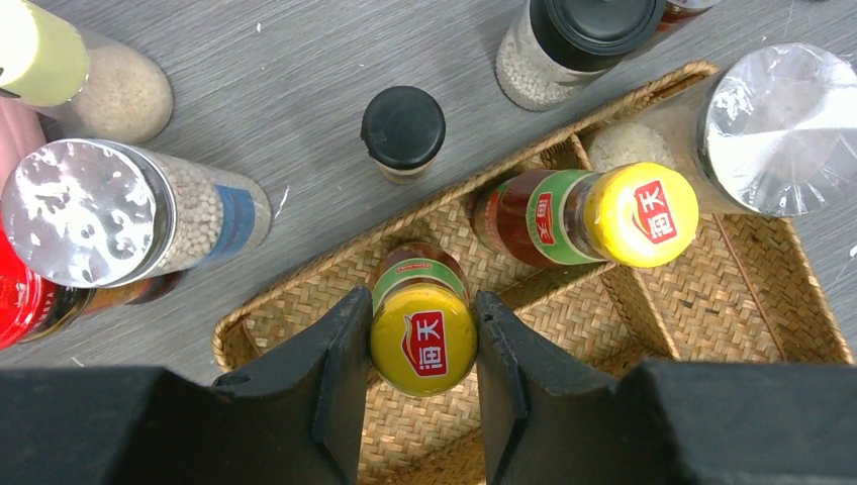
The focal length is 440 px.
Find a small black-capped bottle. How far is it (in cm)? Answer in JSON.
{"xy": [402, 125], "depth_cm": 21.2}
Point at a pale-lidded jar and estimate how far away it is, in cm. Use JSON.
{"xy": [40, 52], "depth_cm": 20.1}
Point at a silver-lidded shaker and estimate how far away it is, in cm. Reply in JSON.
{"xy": [772, 101], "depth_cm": 16.8}
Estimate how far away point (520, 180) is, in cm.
22.0
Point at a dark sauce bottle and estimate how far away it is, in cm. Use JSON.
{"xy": [421, 304], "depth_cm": 12.7}
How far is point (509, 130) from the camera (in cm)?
32.0
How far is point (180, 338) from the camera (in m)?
0.315
